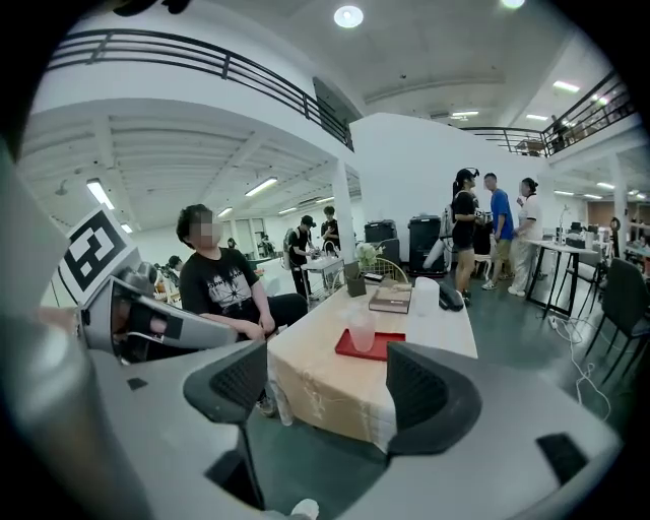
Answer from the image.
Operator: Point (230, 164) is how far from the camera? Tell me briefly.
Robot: Measured from the camera, point (230, 164) is 206.4 centimetres away.
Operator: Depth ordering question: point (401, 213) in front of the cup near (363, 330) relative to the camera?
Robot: No.
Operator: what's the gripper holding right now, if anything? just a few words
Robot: nothing, it's empty
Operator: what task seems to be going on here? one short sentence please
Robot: the open gripper is facing a table with a few things on it, maybe about to pick something up.
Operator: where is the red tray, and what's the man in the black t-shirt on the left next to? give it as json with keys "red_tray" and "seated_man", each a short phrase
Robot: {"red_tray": "on the table with the pale cloth", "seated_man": "next to the table"}
